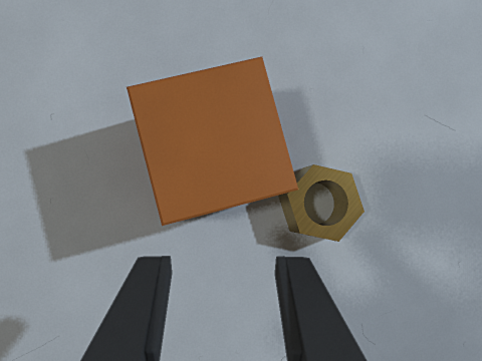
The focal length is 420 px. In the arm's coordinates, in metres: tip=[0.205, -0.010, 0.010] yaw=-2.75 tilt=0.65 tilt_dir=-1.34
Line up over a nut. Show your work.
Nut: at (341, 200)
Where the gripper would land, going straight down: (199, 238)
Error right in the picture ≈ 0.067 m
Error up in the picture ≈ 0.019 m
Picture right, in the arm's axes = (cos(yaw), sin(yaw)) = (cos(-2.75), sin(-2.75)) = (-0.924, -0.382)
Picture up, in the arm's axes = (-sin(yaw), cos(yaw)) = (0.382, -0.924)
Move = error right × picture right + error up × picture up = 0.067 × (-0.924, -0.382) + 0.019 × (0.382, -0.924) = (-0.055, -0.043) m
Target = tip + move = (0.205, -0.010) + (-0.055, -0.043) = (0.150, -0.053) m
Distance to move = √((-0.055)² + (-0.043)²) = 0.070 m
Lined up to begin with (within 0.02 m)? 0.070 ≥ 0.02, so no
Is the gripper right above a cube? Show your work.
Cube: at (211, 139)
Where the gripper would land, going straight down: (199, 238)
Error right in the picture ≈ 0.001 m
Error up in the picture ≈ 0.040 m
Picture right, in the arm's axes = (cos(yaw), sin(yaw)) = (cos(-2.75), sin(-2.75)) = (-0.924, -0.382)
Picture up, in the arm's axes = (-sin(yaw), cos(yaw)) = (0.382, -0.924)
Move = error right × picture right + error up × picture up = 0.001 × (-0.924, -0.382) + 0.040 × (0.382, -0.924) = (0.014, -0.037) m
Target = tip + move = (0.205, -0.010) + (0.014, -0.037) = (0.219, -0.047) m
Distance to move = √(0.014² + (-0.037)²) = 0.040 m
Lined up (within 0.02 m)? 0.040 ≥ 0.02, so no
